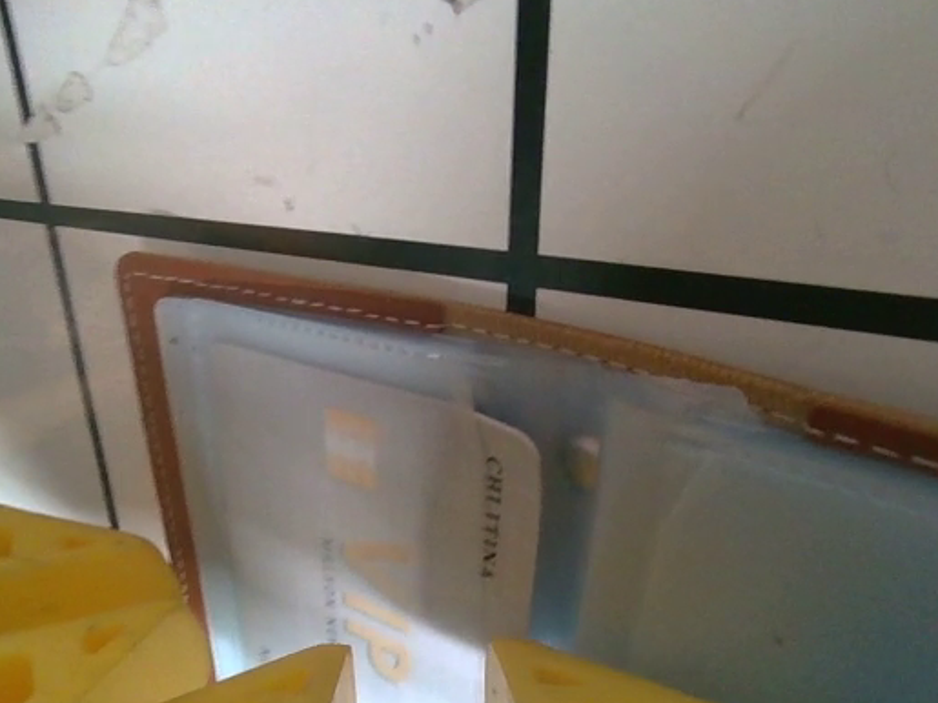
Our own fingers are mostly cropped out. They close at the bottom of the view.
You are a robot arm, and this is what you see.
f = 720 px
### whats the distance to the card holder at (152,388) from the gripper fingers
The separation between the fingertips and the card holder at (152,388) measures 6.9 cm.

